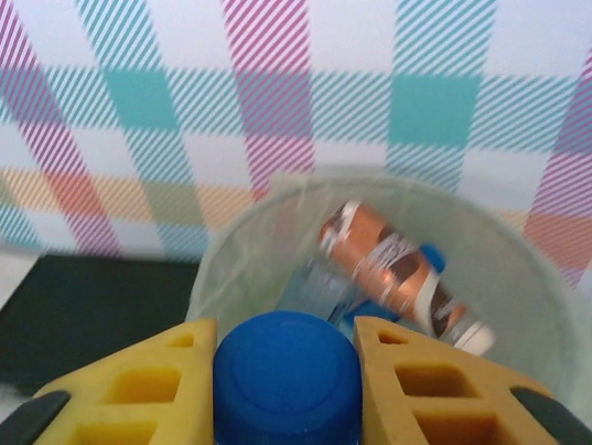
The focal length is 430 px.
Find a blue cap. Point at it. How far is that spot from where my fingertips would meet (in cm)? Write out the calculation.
Where the fingertips would meet: at (287, 345), depth ~ 9.3 cm
Blue cap: at (287, 379), depth ~ 7.4 cm
Forward = object depth - fingertip depth = 7.4 - 9.3 = -1.9 cm
Right of the fingertips ~ 0.0 cm
Down from the fingertips ~ -0.1 cm
Distance = sqrt(forward**2 + right**2 + down**2) = sqrt((-1.9)**2 + 0.0**2 + (-0.1)**2) = 1.9 cm
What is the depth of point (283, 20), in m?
0.44
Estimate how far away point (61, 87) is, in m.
0.56
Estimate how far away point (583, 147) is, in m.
0.46
